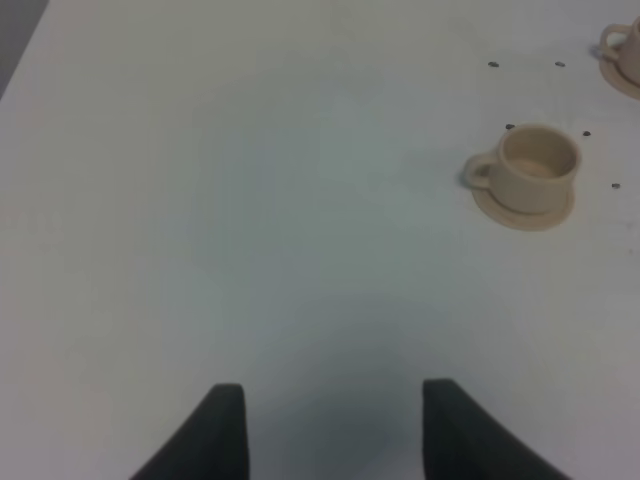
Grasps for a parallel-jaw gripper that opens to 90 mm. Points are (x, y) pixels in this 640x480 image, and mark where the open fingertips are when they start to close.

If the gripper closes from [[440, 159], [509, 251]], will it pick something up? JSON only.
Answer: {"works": false, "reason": "slips"}

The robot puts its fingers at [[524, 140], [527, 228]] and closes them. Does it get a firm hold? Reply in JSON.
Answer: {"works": true}

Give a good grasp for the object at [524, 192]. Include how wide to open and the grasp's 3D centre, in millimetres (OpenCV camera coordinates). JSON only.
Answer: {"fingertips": [[451, 161], [581, 206]], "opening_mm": 85, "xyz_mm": [122, -39, 394]}

